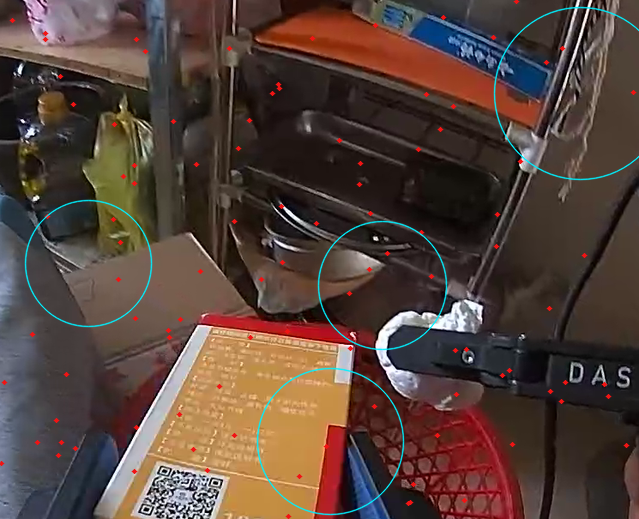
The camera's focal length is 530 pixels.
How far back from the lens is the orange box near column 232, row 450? 0.10 metres
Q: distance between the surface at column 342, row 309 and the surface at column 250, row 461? 0.69 metres
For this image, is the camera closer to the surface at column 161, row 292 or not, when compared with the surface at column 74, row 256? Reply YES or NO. YES
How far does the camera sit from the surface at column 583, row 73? 0.38 metres
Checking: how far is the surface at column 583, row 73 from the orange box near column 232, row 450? 0.42 metres
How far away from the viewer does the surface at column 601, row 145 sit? 0.78 metres
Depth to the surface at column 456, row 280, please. 0.56 metres
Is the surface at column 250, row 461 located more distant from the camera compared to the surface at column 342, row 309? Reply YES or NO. NO
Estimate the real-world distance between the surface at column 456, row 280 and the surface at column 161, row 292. 0.31 metres
